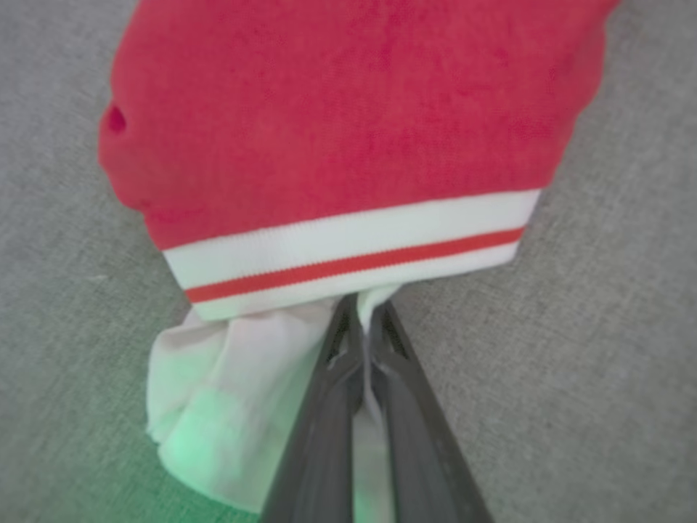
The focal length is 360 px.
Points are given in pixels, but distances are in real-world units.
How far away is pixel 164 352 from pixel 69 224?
6.2cm

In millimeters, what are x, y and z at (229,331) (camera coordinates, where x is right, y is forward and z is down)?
(-30, 92, 18)

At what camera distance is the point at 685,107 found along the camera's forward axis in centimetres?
10.0

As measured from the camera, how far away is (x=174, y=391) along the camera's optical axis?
9.3 cm

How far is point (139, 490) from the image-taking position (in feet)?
0.324

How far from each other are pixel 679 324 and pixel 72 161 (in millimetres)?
197

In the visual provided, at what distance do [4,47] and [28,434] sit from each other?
6.28 inches

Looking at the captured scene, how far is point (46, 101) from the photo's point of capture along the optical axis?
5.35 inches

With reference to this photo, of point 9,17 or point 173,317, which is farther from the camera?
point 9,17

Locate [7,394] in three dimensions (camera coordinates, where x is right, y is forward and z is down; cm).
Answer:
(-10.5, 11.1, 4.1)

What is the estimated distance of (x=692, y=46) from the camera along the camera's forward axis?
10.4 centimetres

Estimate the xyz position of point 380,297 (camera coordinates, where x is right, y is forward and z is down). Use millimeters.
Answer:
(8, 93, 9)

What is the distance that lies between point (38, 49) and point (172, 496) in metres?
0.178

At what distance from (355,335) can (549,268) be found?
57 millimetres

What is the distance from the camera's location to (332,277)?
91 millimetres

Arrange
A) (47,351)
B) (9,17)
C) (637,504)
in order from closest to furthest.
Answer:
(637,504)
(47,351)
(9,17)

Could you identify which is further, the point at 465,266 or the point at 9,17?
the point at 9,17

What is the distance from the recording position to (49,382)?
0.359 ft

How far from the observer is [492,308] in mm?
96

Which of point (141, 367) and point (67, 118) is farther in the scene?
point (67, 118)

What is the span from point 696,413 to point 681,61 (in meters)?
0.107

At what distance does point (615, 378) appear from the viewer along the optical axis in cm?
9.0

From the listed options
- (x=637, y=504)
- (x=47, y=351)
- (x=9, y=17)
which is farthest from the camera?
(x=9, y=17)
